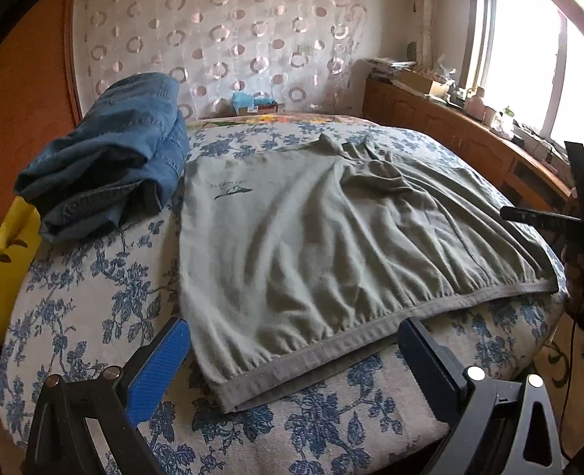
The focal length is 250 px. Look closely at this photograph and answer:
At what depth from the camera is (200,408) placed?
0.103 metres

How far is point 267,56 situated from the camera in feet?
5.213

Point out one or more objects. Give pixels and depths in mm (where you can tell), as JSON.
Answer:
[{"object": "wooden cabinet", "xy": [441, 121], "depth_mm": 1308}, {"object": "blue floral bedspread", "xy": [97, 303], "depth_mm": 140}, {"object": "waistband", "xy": [380, 319], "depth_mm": 140}, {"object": "small dark logo", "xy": [232, 190], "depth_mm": 247}, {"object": "yellow cushion", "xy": [8, 271]}, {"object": "bright window", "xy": [542, 60]}]

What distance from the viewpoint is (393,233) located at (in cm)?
20.4

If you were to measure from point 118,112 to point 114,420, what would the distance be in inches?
10.49

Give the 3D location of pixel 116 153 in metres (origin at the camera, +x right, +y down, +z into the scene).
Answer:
(-0.146, -0.072, 0.163)

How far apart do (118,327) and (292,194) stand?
0.623 feet

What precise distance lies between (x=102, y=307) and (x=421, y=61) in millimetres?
2347

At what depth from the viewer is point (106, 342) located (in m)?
0.121

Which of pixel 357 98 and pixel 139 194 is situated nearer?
pixel 139 194

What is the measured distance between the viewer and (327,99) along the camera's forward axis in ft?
6.299

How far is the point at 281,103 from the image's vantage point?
187.5 cm

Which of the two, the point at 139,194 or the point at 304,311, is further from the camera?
the point at 139,194

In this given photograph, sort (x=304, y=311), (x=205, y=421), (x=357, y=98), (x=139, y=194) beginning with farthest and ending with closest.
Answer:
1. (x=357, y=98)
2. (x=139, y=194)
3. (x=304, y=311)
4. (x=205, y=421)

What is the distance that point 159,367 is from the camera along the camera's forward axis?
2.93 inches

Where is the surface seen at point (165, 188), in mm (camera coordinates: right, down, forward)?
(-114, -46, 204)

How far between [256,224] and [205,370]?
12.7 cm

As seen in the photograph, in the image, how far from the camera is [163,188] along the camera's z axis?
0.199 m
